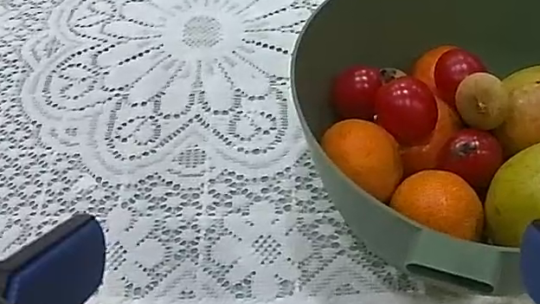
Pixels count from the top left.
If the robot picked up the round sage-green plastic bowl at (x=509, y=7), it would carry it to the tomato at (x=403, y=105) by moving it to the left in the frame.
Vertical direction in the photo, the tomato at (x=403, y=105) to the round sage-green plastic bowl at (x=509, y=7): up.
